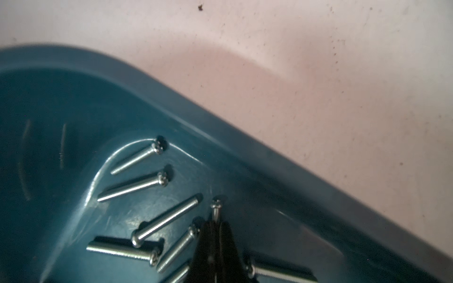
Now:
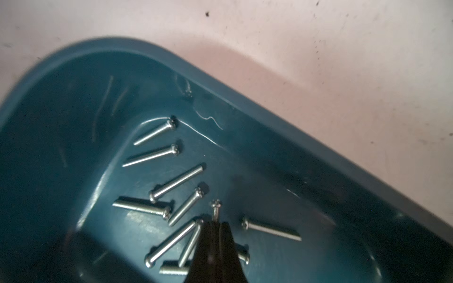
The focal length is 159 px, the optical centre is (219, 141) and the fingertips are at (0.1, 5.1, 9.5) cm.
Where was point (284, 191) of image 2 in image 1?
[296, 227]
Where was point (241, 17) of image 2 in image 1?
[242, 12]
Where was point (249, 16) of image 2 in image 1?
[252, 10]
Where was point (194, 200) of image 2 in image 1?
[188, 241]
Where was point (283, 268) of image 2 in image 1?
out of view
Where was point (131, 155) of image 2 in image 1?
[109, 185]
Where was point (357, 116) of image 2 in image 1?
[384, 132]
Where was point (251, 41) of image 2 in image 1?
[255, 42]
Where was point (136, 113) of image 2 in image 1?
[113, 135]
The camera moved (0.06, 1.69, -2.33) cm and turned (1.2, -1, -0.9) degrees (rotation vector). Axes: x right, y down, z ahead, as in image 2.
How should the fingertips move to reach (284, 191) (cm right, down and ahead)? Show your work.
Same point in image 1: (296, 227)
Lens distortion: small
Corrected for the turn = (296, 227) rotated by (-1.2, 1, 0.9) degrees = (299, 233)
Parallax in y = 233 - 191 = 42 px
Pixels from centre = 233 - 141 = 92 px
Depth = (focal length · move down - pixels from centre · move ahead) / parallax = (159 · 1.69 - 92 · (-2.33)) / 42 = (268.71 - (-214.36)) / 42 = 483.07 / 42 = 11.5 cm
Right of the camera ≈ 4.7 cm
Down from the camera ≈ 3.4 cm
From the fingertips = (right, down, depth) - fingertips = (4.7, 3.4, 11.5) - (0.1, 5.1, 9.5) = (4.6, -1.7, 2.0) cm
Between the fingers? no
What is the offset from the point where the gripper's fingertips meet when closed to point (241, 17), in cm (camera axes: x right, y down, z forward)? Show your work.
Same point in image 1: (242, 12)
Lens distortion: small
Corrected for the turn = (242, 12) rotated by (-1.2, 1, 0.9) degrees = (246, 17)
Parallax in x = 246 - 241 = 5 px, too small to triangulate
Depth by eye ≈ 13.0 cm
Right of the camera ≈ 1.8 cm
Down from the camera ≈ -9.5 cm
From the fingertips = (right, down, depth) - fingertips = (1.8, -9.5, 13.0) - (0.1, 5.1, 9.5) = (1.7, -14.6, 3.5) cm
Between the fingers? no
